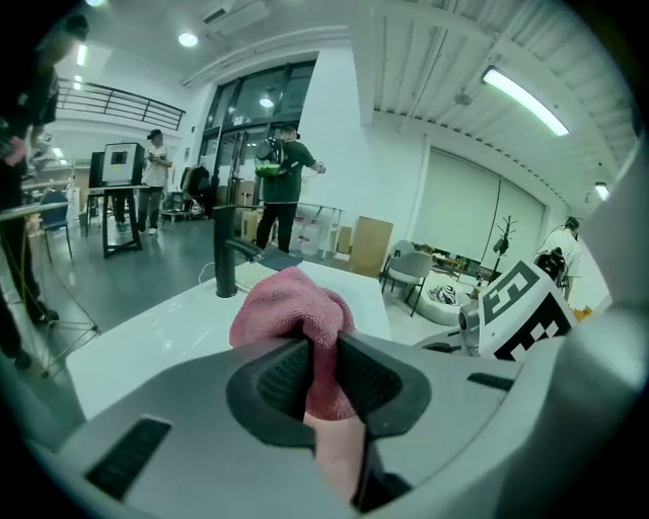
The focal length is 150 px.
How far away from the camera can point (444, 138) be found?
78.33 inches

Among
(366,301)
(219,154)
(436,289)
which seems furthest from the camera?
(219,154)

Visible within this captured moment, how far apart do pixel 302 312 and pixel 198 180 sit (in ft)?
15.413

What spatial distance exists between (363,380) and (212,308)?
11.28 inches

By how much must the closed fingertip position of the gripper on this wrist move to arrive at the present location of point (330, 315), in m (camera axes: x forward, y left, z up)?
(-0.010, 0.003, 0.015)

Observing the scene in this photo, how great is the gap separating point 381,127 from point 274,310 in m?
3.428

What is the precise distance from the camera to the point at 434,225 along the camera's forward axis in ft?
8.288

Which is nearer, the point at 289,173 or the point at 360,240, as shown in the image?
the point at 289,173

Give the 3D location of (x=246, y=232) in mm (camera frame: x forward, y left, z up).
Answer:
(2463, 1294, 441)

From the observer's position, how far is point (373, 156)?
2.408 metres

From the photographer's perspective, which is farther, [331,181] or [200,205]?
[200,205]

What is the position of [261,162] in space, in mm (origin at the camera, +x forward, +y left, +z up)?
(1273, 586, 912)

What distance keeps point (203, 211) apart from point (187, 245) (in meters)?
2.208

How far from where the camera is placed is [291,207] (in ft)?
5.532

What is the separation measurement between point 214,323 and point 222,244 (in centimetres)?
13.8

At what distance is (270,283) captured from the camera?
0.118 m

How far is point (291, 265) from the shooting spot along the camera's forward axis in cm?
49.8

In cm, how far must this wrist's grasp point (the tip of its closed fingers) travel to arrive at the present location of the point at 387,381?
5.6

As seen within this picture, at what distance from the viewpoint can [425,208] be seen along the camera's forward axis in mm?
2491

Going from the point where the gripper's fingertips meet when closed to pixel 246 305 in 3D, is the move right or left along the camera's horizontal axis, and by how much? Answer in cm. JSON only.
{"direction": "left", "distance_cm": 6.9}

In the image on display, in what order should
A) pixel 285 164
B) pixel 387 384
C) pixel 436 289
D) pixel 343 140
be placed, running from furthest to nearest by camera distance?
pixel 343 140, pixel 436 289, pixel 285 164, pixel 387 384

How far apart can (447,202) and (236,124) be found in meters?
5.128

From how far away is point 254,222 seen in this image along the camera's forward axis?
94.19 inches

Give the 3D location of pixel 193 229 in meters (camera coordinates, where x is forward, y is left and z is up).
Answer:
(2.440, 2.497, 0.557)

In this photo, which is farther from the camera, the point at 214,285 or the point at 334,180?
the point at 334,180

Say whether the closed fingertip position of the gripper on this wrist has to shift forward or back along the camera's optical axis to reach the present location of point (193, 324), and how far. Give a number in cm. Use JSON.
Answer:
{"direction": "forward", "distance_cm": 8.8}

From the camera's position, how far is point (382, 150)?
7.707 ft
